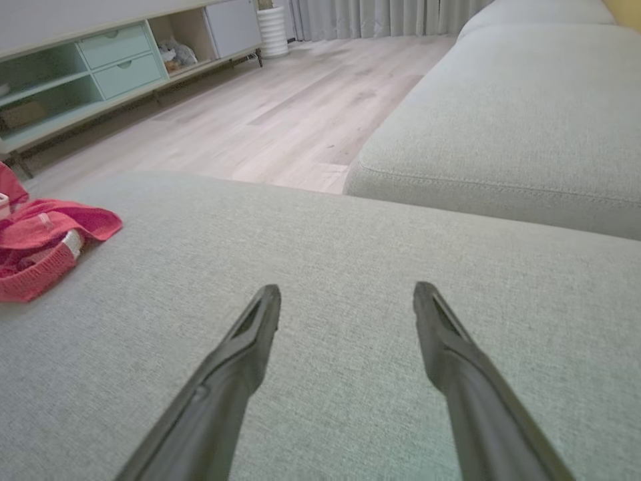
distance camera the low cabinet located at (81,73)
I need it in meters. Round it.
1.8 metres

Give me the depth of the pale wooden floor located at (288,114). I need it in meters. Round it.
1.8 metres

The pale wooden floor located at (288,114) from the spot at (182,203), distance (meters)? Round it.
1.5 metres

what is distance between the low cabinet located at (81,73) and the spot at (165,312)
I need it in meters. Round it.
2.1 metres

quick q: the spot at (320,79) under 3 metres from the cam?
yes

